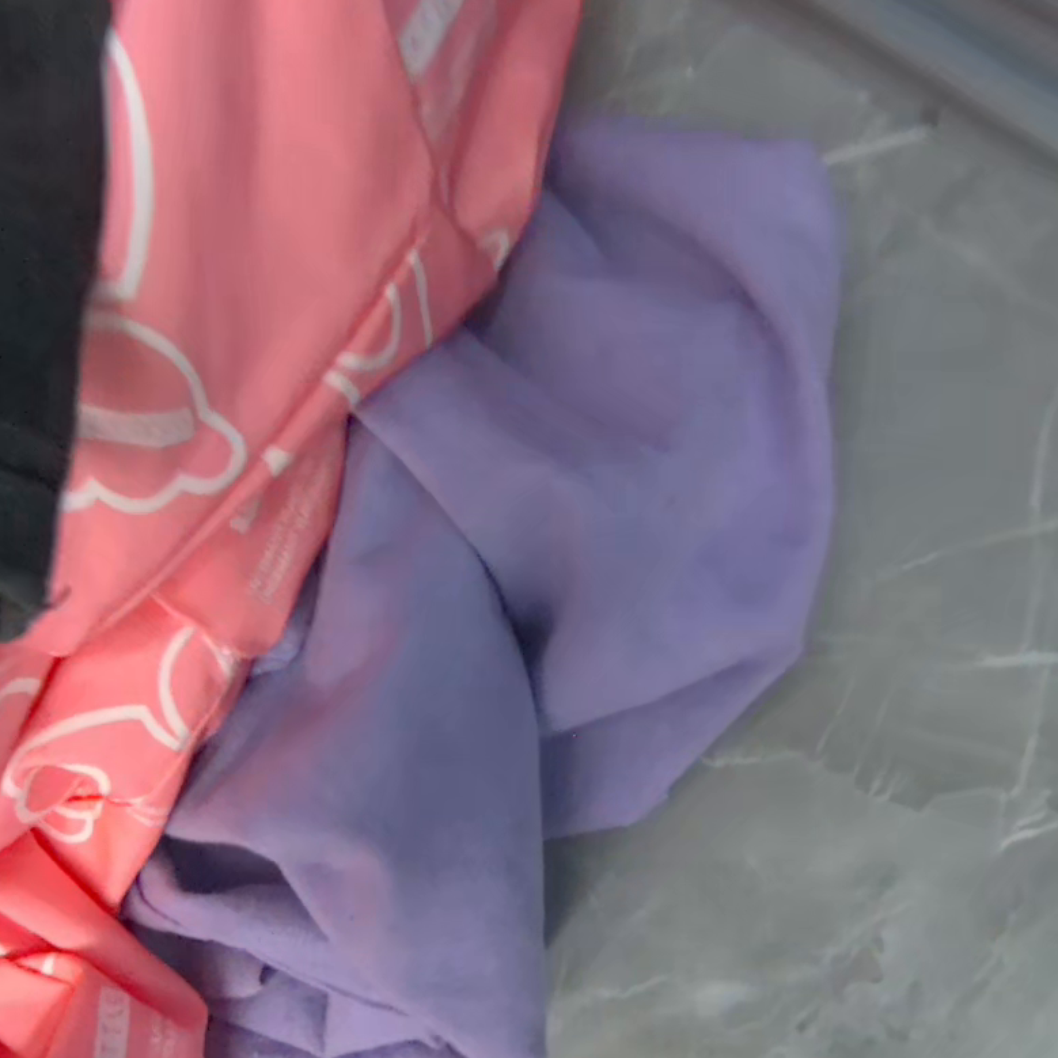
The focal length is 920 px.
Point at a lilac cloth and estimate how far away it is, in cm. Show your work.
Pixel: (583, 526)
Endpoints: (333, 533), (730, 723)
Apparent size = sqrt((730 - 333)^2 + (723 - 533)^2) = 440 px
Actual size ≈ 7.7 cm
Distance = focal length * actual size / apparent size = 920 * 7.7 / 440 = 16.1 cm
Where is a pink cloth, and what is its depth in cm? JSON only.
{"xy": [348, 6], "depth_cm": 12.1}
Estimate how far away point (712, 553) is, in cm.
15.3
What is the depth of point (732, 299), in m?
0.164
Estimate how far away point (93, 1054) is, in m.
0.162
